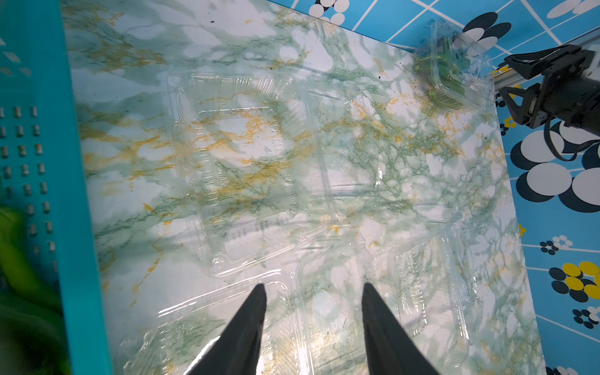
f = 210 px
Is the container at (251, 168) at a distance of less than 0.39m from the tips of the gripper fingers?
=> yes
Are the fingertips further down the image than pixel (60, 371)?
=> no
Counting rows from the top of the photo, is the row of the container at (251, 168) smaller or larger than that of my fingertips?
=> smaller
